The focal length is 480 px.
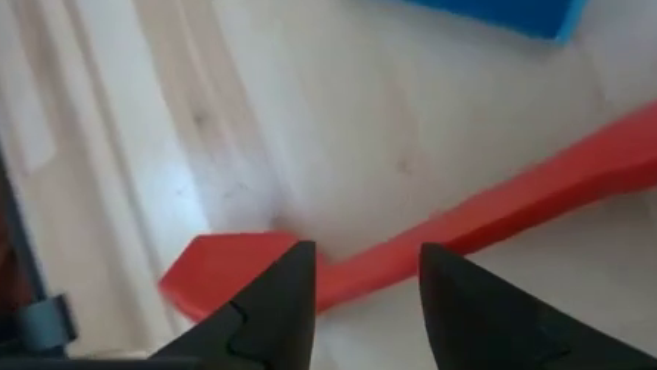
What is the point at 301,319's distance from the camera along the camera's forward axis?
3.15 inches

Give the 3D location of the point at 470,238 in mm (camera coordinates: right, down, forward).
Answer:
(32, 12, 108)

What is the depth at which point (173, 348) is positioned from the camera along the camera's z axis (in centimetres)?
6.0

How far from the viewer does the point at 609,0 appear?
0.112m

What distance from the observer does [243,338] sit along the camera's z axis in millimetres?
63

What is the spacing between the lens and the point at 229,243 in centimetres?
16.2

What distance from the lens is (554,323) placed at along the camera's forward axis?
0.223 ft

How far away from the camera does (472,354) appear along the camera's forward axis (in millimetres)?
78

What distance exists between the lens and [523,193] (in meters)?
0.104

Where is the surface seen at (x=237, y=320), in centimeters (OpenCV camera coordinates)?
(-1.3, 1.9, 6.8)

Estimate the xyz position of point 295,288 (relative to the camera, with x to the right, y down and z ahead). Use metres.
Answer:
(-0.006, 0.017, 0.081)

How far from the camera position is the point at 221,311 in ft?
0.234
